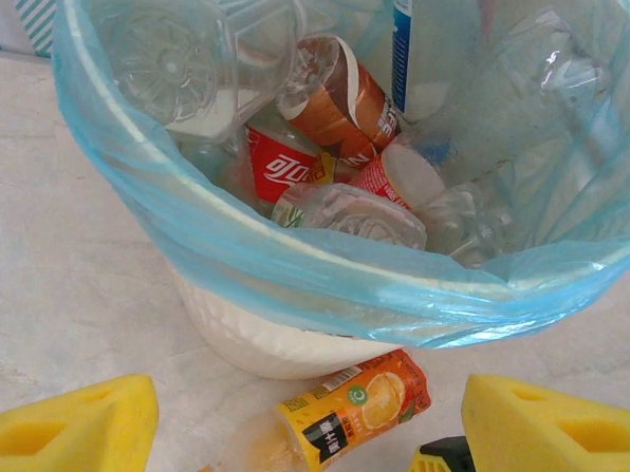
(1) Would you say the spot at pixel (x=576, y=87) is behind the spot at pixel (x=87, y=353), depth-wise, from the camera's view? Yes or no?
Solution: no
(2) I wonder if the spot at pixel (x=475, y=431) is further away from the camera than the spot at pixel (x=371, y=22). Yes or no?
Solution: no
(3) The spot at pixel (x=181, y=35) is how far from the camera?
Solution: 8.3 inches
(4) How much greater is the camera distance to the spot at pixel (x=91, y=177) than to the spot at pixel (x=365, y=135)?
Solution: 6.2 inches
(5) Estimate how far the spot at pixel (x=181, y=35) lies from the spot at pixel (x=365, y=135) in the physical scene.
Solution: 5.0 inches
